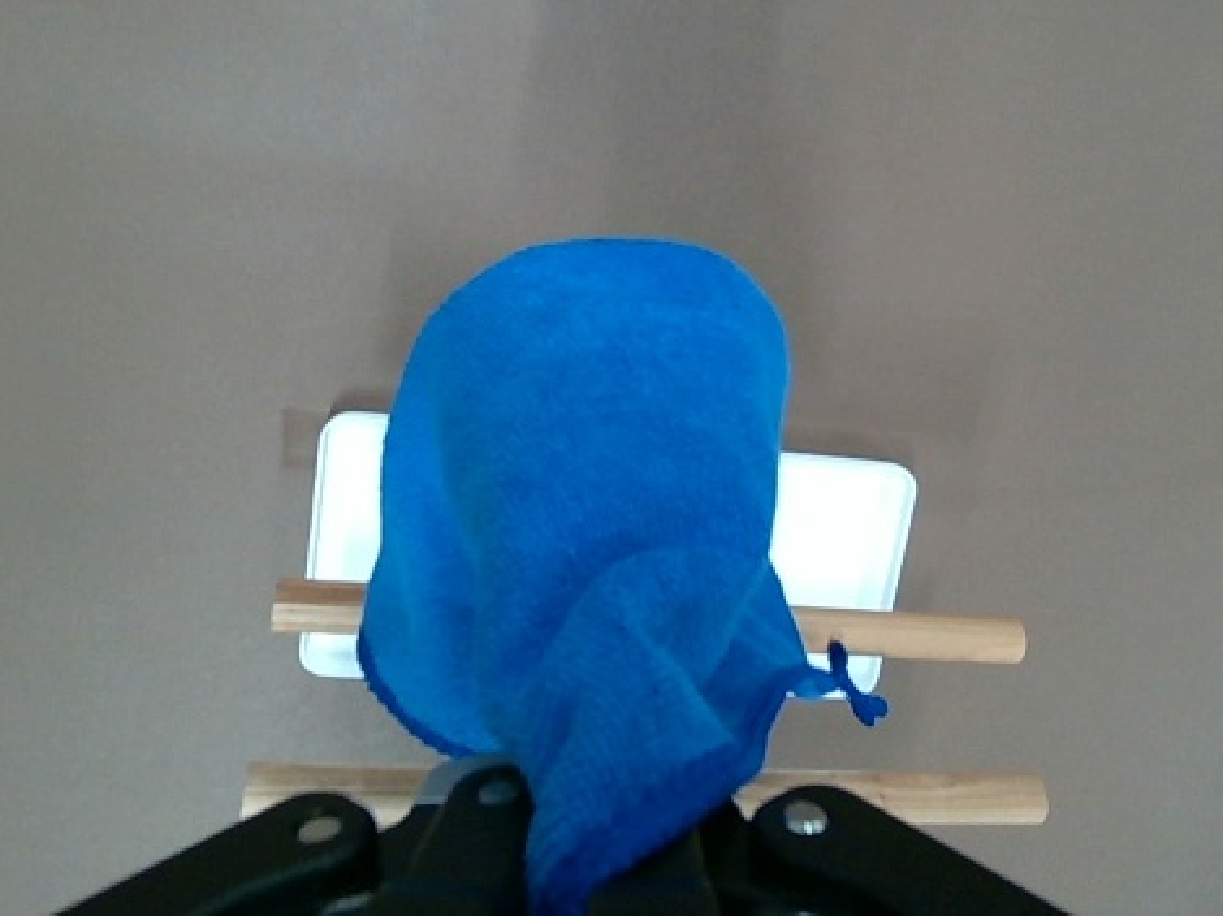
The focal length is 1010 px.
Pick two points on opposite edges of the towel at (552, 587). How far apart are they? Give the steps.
Physical span ≈ 8.3 cm
Edge pixels: (383, 702), (780, 434)
Span in the image = √((780 − 383)² + (702 − 434)²) = 479 px
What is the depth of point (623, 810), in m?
0.103
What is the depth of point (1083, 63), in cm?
40.6
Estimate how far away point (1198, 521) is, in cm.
45.7
